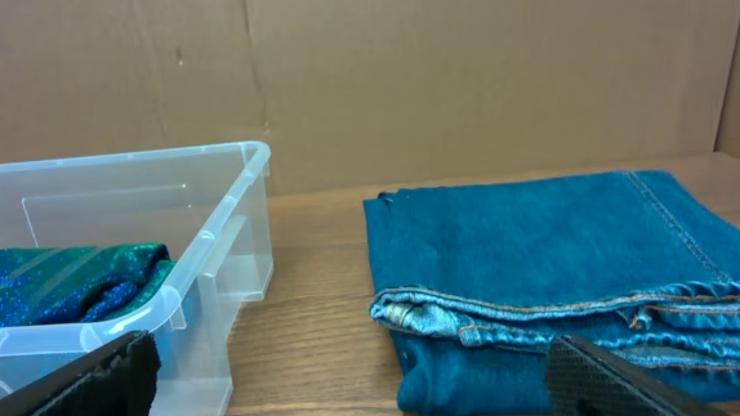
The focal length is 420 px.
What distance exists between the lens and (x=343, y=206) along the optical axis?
1.917 ft

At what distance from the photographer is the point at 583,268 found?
1.094 ft

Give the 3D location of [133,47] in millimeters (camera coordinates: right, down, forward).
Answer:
(-312, -212, 530)

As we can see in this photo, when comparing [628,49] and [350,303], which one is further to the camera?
[628,49]

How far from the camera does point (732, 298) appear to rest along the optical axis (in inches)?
11.41

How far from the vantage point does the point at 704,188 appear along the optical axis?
54.7 centimetres

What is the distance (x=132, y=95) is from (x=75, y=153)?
0.128 m

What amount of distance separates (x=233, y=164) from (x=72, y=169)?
0.577ft

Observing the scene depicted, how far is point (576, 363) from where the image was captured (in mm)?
85

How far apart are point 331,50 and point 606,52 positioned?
0.386m

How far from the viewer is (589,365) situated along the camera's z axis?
0.264ft

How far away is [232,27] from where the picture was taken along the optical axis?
53.7 centimetres

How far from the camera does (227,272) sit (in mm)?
334

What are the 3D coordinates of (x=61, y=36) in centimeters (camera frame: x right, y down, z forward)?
(-40.1, -22.2, 51.6)

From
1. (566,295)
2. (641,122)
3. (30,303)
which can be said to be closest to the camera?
(566,295)

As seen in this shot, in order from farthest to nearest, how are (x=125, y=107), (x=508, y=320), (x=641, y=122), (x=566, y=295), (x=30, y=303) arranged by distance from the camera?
(x=641, y=122)
(x=125, y=107)
(x=30, y=303)
(x=566, y=295)
(x=508, y=320)

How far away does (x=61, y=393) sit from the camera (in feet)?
0.209

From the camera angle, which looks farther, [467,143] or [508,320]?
[467,143]

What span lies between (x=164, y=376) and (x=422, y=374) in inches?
6.08

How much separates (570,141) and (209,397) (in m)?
0.600

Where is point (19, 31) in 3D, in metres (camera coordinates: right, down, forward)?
(-0.450, -0.227, 0.508)

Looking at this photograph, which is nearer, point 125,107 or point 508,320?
point 508,320
